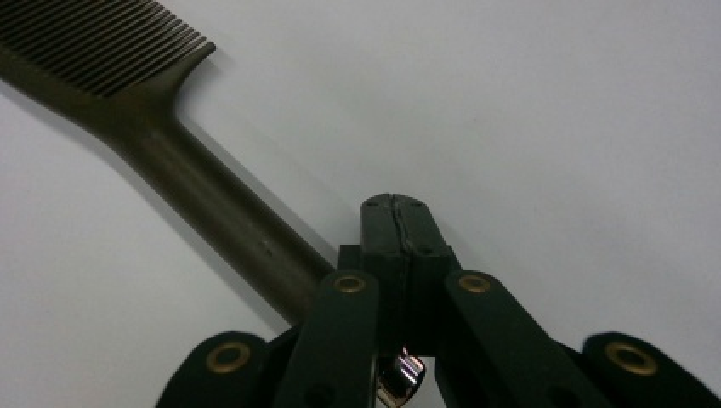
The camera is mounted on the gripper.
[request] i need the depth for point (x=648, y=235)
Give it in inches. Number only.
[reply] 5.2
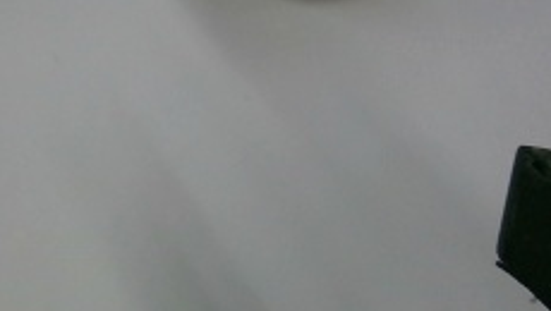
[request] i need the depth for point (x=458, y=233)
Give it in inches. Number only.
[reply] 8.3
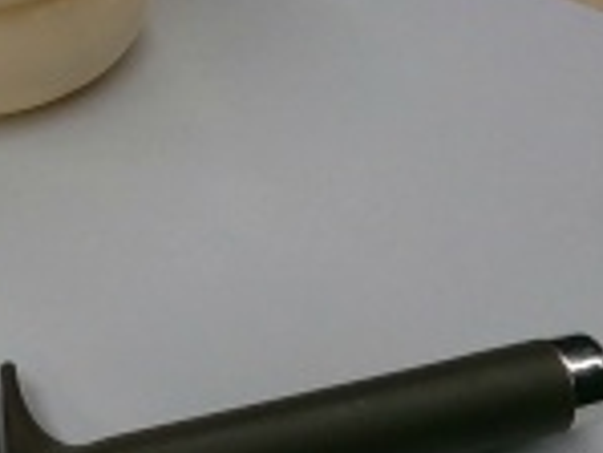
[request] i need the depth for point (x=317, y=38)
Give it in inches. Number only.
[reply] 11.1
